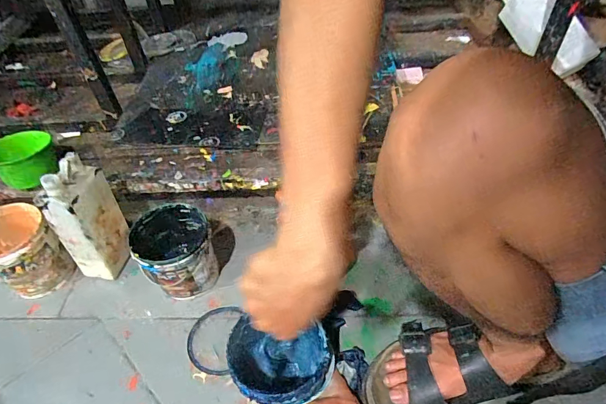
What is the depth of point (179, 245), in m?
0.598
